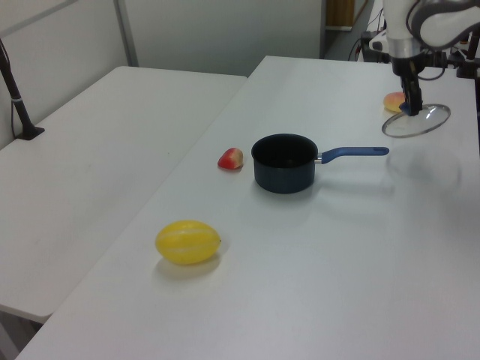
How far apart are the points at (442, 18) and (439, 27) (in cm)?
1.7
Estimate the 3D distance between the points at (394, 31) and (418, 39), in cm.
10.7
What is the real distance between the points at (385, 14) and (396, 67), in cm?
13.4
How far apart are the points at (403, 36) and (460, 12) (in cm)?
16.3
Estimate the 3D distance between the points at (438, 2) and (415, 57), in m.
0.187
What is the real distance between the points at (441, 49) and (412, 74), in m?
0.155
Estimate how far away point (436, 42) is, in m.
0.907
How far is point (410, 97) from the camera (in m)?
1.093
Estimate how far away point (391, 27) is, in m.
1.024
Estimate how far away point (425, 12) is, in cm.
89.6
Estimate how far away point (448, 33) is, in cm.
88.8
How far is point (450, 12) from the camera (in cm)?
87.1
